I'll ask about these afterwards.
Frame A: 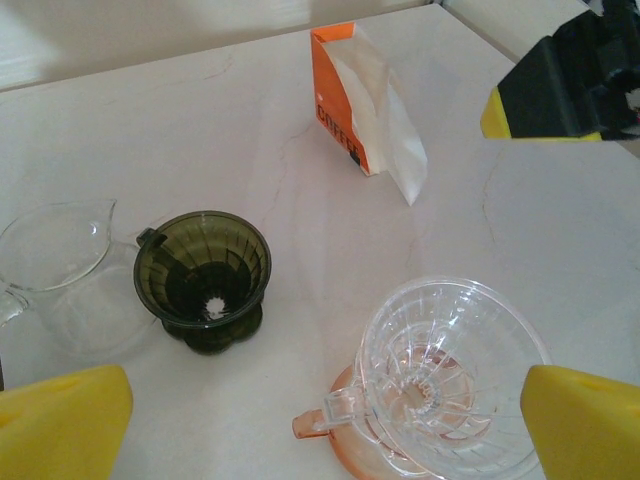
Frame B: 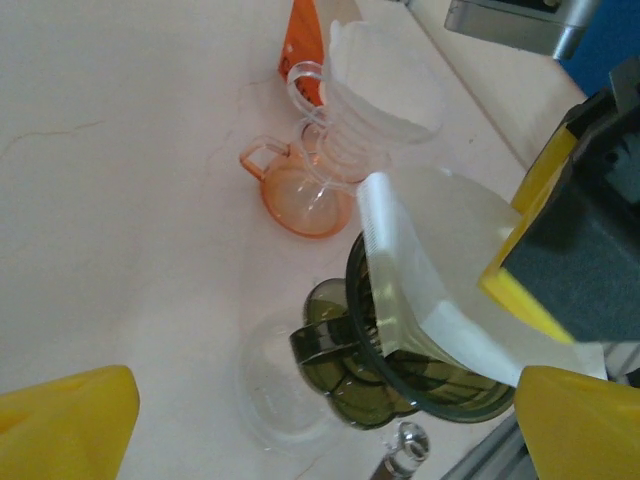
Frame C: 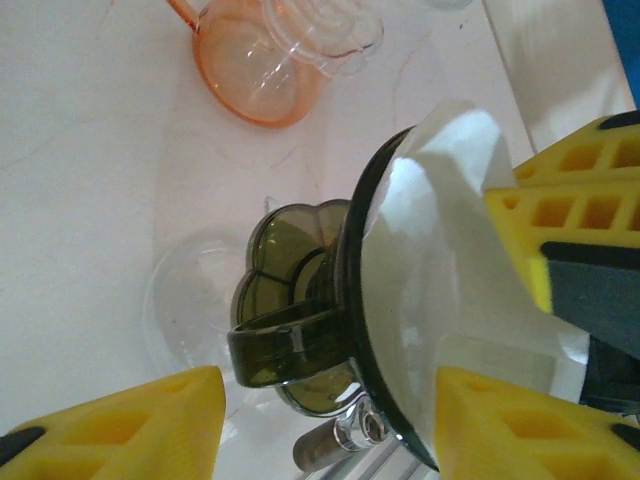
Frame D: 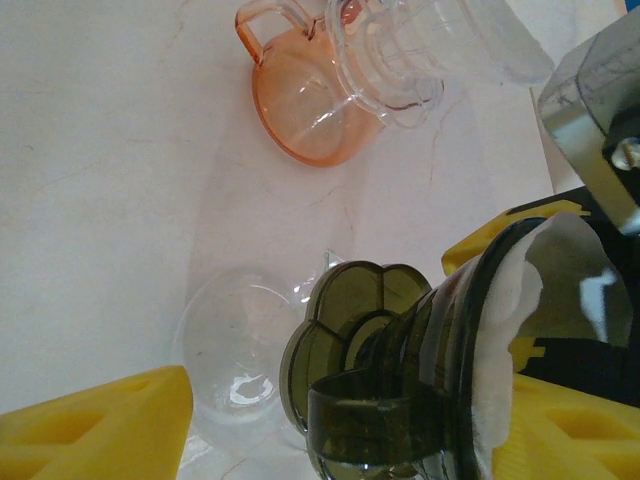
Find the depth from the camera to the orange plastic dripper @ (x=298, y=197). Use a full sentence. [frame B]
The camera sees the orange plastic dripper @ (x=298, y=197) at a depth of 41.5 cm.
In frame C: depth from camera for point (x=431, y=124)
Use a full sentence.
Point (x=431, y=124) is at a depth of 11.3 cm.
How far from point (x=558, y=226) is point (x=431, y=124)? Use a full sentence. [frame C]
Going straight from point (x=431, y=124) to point (x=558, y=226) covers 4.6 cm.
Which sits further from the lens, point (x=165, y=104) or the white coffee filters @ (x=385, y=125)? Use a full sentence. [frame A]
As for the white coffee filters @ (x=385, y=125) and point (x=165, y=104), the farther away is point (x=165, y=104).
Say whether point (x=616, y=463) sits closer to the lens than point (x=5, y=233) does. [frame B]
Yes
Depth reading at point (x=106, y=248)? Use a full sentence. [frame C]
Point (x=106, y=248) lies at roughly 22.7 cm from the camera.
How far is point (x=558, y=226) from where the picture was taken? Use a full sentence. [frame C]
Along the camera's viewing axis, point (x=558, y=226) is 11.1 cm out.
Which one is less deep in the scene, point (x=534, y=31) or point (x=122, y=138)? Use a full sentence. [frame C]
Of point (x=122, y=138) and point (x=534, y=31), the one nearer the lens is point (x=122, y=138).
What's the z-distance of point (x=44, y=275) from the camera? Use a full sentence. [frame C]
Measured from the camera, point (x=44, y=275) is 20.7 cm away.
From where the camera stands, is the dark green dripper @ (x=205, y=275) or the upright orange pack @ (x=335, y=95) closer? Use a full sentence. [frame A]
Of the dark green dripper @ (x=205, y=275) and the upright orange pack @ (x=335, y=95), the lower depth value goes to the dark green dripper.
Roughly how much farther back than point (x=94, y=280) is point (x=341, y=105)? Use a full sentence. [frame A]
Compared with point (x=94, y=280), point (x=341, y=105) is farther from the lens by 7.4 cm.
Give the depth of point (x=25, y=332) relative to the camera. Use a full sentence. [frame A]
The distance between the camera and point (x=25, y=332) comes out to 34.6 cm.
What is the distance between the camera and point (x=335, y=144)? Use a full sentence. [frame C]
Point (x=335, y=144) is at a depth of 35.3 cm.
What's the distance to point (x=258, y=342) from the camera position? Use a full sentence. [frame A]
The camera is separated from point (x=258, y=342) by 36.4 cm.
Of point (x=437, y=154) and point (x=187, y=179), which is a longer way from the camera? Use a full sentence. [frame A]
Of point (x=437, y=154) and point (x=187, y=179), the more remote from the camera is point (x=437, y=154).
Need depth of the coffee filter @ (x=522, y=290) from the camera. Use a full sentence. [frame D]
Measured from the camera, the coffee filter @ (x=522, y=290) is 8.2 cm away.
